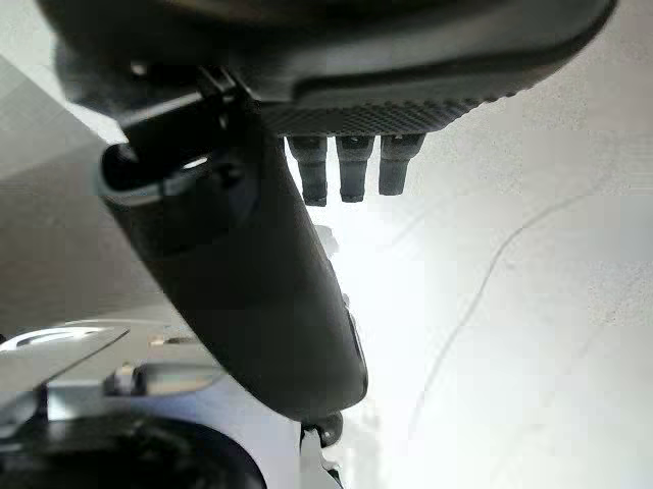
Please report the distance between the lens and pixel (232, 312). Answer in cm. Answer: 6.3 cm
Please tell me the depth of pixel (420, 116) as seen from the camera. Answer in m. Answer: 0.068 m
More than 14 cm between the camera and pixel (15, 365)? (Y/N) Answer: N
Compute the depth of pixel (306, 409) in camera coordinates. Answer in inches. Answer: 3.5 in
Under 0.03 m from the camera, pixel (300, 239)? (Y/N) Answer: N
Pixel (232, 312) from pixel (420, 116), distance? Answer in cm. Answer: 5.8 cm
